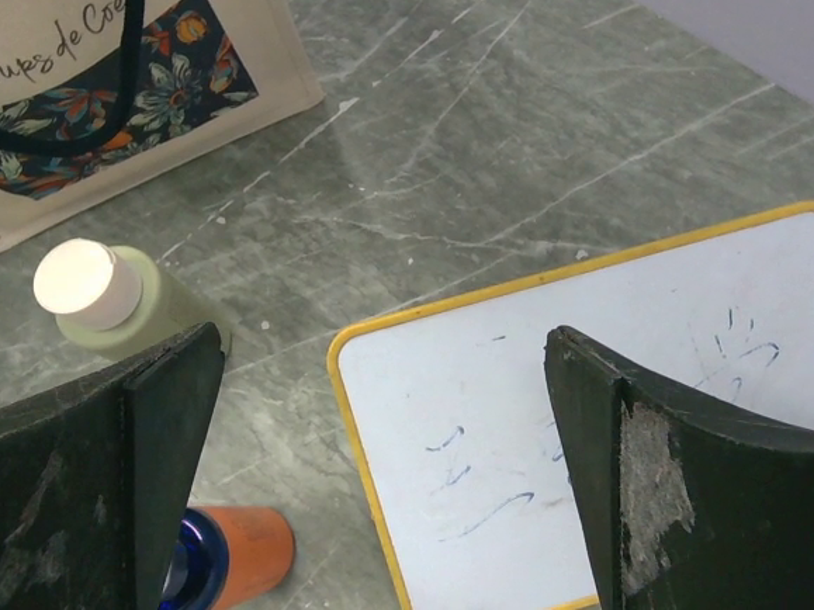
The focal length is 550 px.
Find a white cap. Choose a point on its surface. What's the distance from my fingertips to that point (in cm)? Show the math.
Where the fingertips would meet: pixel (392, 331), depth: about 14.9 cm
White cap: pixel (86, 286), depth: about 31.1 cm
Ahead = object depth - fingertip depth = 31.1 - 14.9 = 16.2 cm
Right of the fingertips: about -17.7 cm
Down from the fingertips: about -0.7 cm
Straight-line distance = sqrt(ahead^2 + right^2 + down^2) = sqrt(16.2^2 + (-17.7)^2 + (-0.7)^2) = 24.0 cm
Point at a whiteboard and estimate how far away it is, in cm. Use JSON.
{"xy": [728, 311], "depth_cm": 31.2}
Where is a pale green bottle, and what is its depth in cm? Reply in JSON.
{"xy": [114, 301], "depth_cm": 31.9}
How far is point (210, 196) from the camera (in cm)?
51.2
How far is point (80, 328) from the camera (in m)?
0.326
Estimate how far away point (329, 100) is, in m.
0.542
